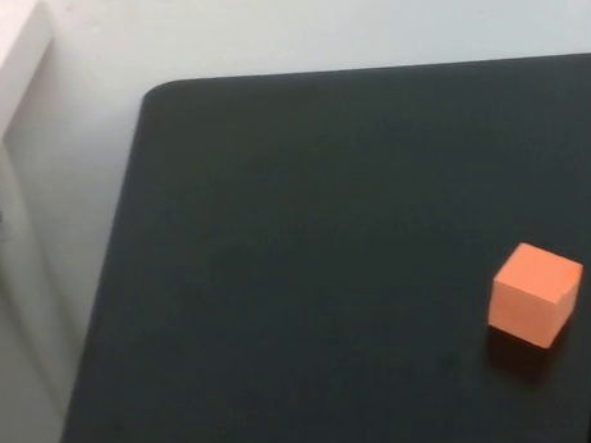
The width across the orange cube works out to 49 millimeters.
The depth of the orange cube is 417 millimeters.
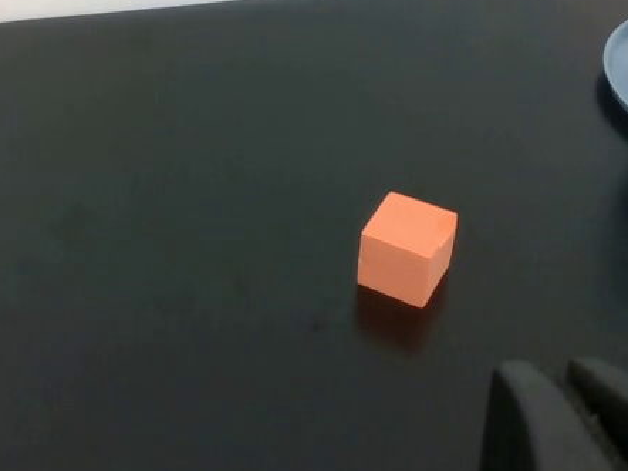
The depth of the orange cube is 418 millimeters.
